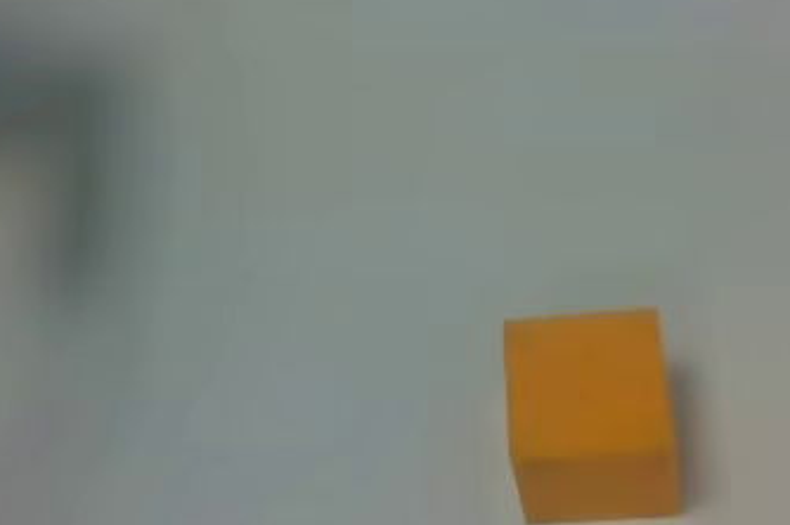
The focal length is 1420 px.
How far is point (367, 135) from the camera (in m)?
0.47
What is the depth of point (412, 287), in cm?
42.7
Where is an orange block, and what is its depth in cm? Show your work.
Pixel: (585, 377)
Edges: (582, 315), (599, 517)
Apparent span = √((599 - 582)² + (517 - 315)²) = 203 px
Physical span ≈ 5.2 cm
Depth = focal length × physical span / apparent span = 1420 × 5.2 / 203 = 36.4 cm
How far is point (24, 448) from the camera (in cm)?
42.1
